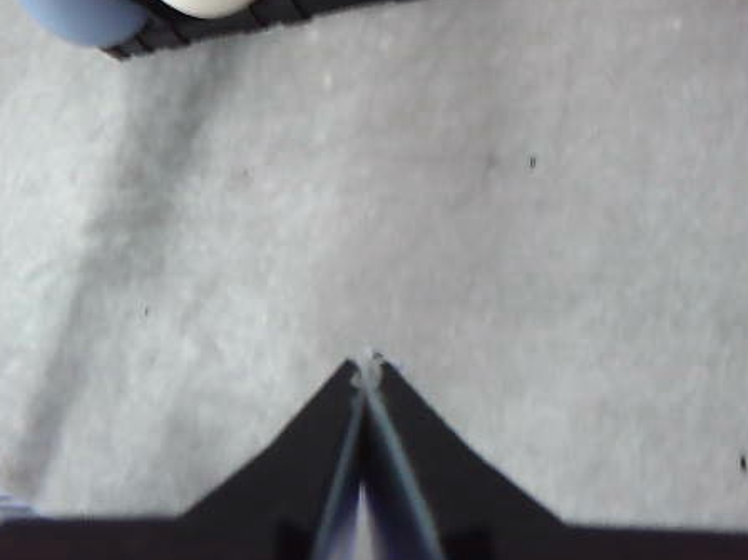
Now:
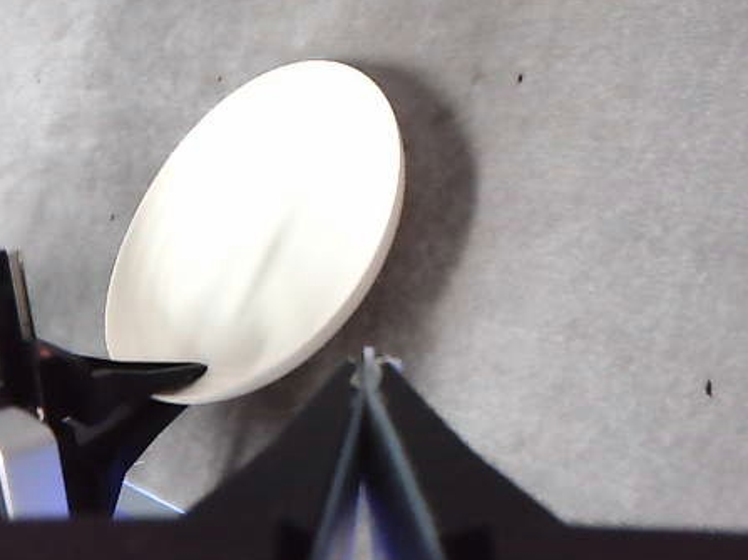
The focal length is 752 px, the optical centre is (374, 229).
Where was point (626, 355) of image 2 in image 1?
[658, 433]
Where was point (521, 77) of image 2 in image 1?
[533, 162]
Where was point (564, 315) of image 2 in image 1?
[594, 394]
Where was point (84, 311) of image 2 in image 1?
[122, 404]
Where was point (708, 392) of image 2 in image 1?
[743, 468]
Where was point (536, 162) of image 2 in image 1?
[554, 243]
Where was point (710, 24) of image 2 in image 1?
[712, 105]
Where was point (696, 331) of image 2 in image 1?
[726, 407]
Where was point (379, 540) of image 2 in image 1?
on the gripper
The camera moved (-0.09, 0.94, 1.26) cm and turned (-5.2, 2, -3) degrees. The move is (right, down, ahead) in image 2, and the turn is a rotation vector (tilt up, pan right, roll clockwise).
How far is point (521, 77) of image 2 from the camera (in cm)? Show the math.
Match in image 1: (533, 162)
Lens distortion: small
With the camera's turn undone = (533, 162) rotated by (5.2, -2, 3) degrees = (513, 101)
Shift in y = 101 − 77 = 24 px
Pixels from centre = 101 − 229 = -128 px
Depth = (focal length × move down − pixels from centre × move ahead) / shift = (752 × 0.94 − (-128) × 1.26) / 24 = (706.88 − (-161.28)) / 24 = 868.16 / 24 = 36.2 cm
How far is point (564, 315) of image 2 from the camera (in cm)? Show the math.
Match in image 1: (594, 394)
Lens distortion: small
With the camera's turn undone = (594, 394) rotated by (5.2, -2, 3) degrees = (556, 333)
Shift in y = 333 − 315 = 18 px
Pixels from centre = 333 − 229 = 104 px
Depth = (focal length × move down − pixels from centre × move ahead) / shift = (752 × 0.94 − 104 × 1.26) / 18 = (706.88 − 131.04) / 18 = 575.84 / 18 = 32.0 cm
